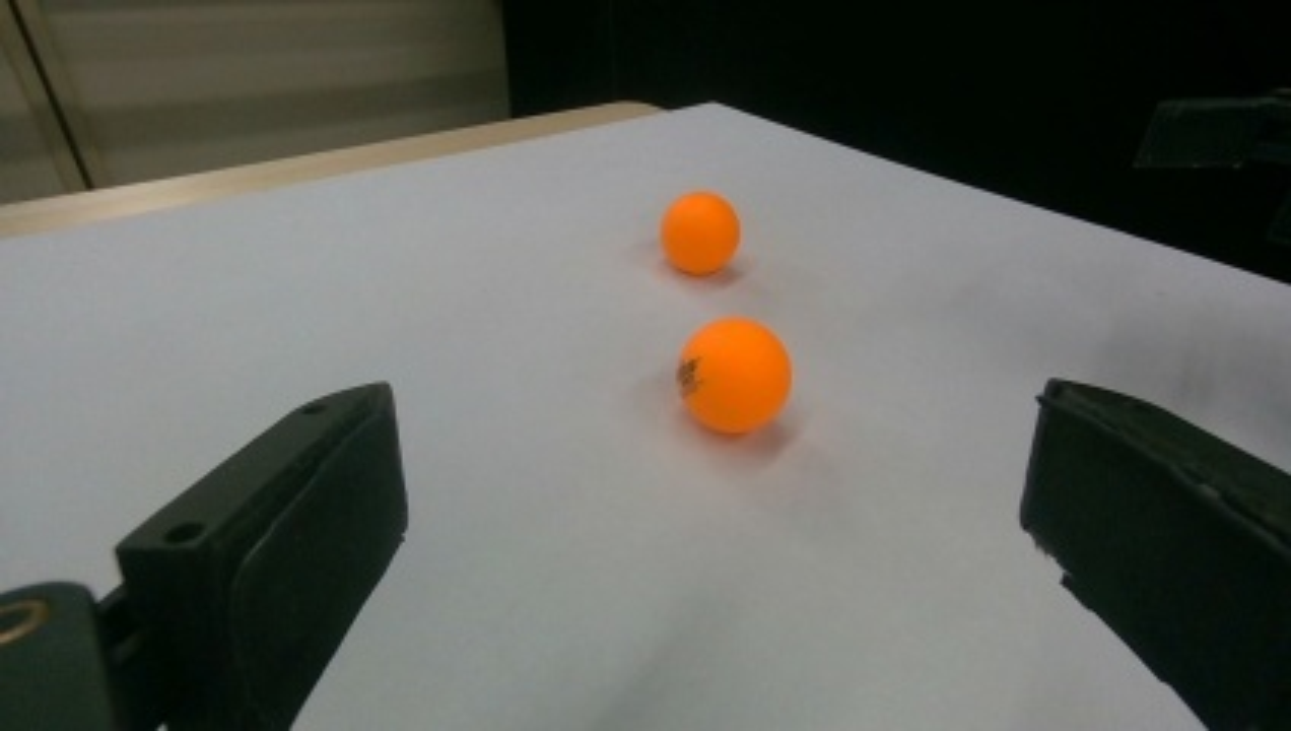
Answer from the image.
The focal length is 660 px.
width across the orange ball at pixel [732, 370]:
0.039 m
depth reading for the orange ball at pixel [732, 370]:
0.216 m
